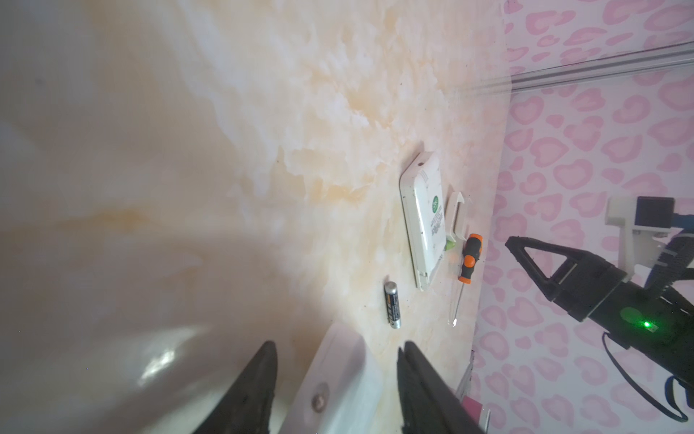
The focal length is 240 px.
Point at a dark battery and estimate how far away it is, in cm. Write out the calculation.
Location: (392, 305)
Edges: (389, 277), (395, 328)
Size in the image = √((395 - 389)² + (328 - 277)²) = 51 px
Physical size ≈ 4.5 cm
Distance = focal length · physical size / size in the image = 240 · 4.5 / 51 = 21.2 cm
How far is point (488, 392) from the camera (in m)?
0.704
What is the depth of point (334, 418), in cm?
9.1
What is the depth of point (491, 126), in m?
0.485
